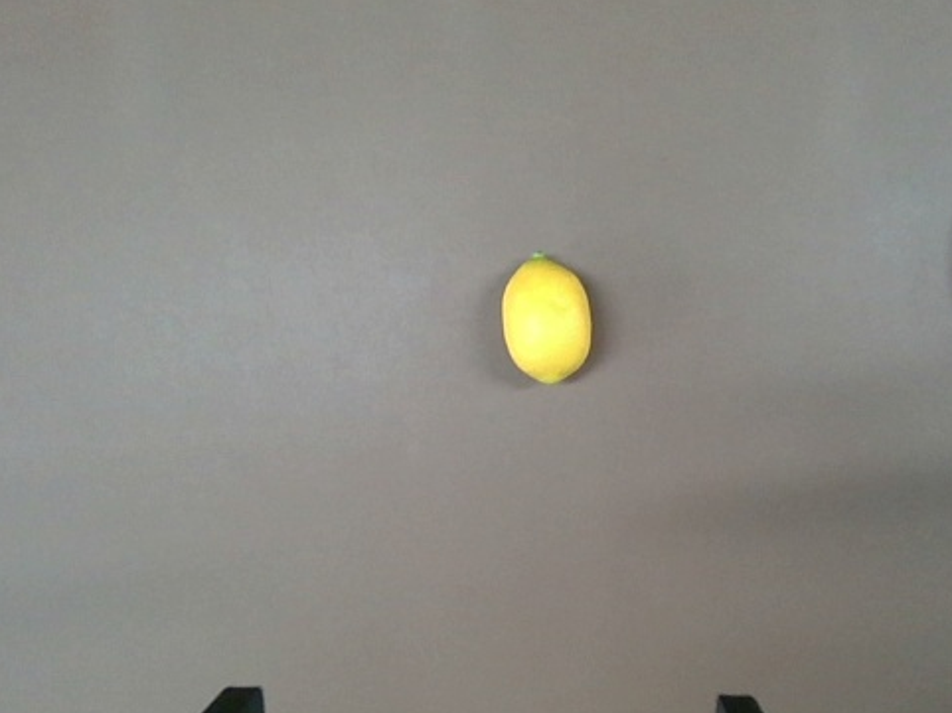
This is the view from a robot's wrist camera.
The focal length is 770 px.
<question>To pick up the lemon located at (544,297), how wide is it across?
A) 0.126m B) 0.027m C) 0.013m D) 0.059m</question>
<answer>D) 0.059m</answer>
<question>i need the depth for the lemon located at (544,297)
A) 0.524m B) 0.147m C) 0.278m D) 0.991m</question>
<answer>A) 0.524m</answer>
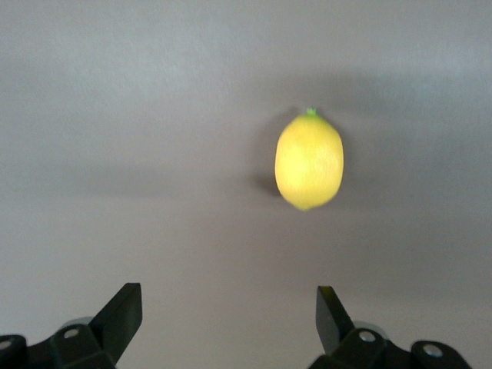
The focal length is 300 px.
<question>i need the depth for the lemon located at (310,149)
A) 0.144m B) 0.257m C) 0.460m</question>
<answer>B) 0.257m</answer>
